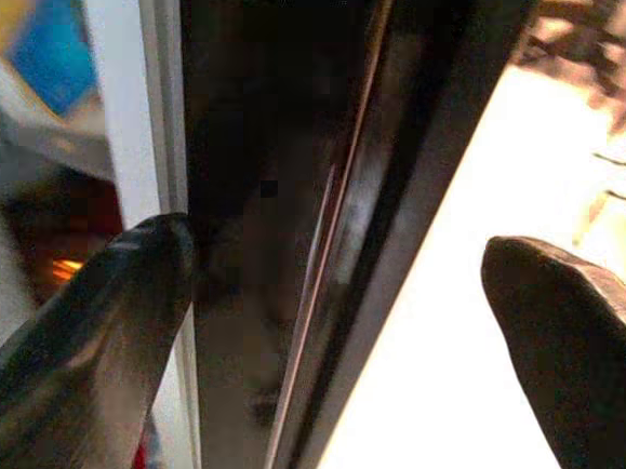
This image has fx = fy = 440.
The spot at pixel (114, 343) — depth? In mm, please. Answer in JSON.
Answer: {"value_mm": 62}
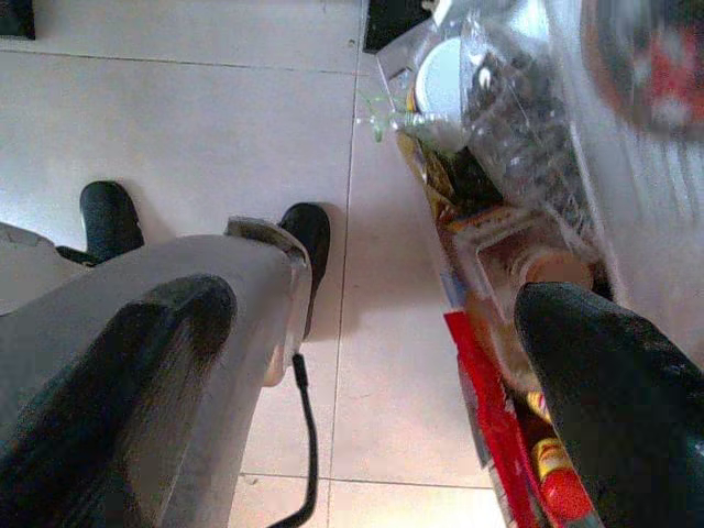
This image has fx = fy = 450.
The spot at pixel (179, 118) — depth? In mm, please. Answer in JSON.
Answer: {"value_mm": 591}
